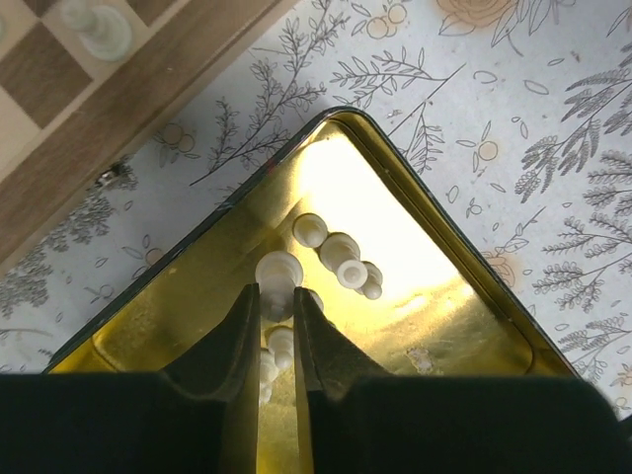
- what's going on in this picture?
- a dark gripper is over a shiny gold tin holding white chess pieces, with a wooden chessboard beside it on a leafy patterned cloth.
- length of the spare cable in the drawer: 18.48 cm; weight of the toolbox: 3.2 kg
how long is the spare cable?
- the spare cable is 18.48 cm long.
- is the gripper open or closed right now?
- closed or nearly closed
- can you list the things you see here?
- a black gripper, a gold tin, some white chess pieces, part of a wooden chessboard and a floral patterned cloth.
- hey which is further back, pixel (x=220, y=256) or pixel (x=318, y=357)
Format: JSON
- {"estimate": "pixel (x=220, y=256)"}
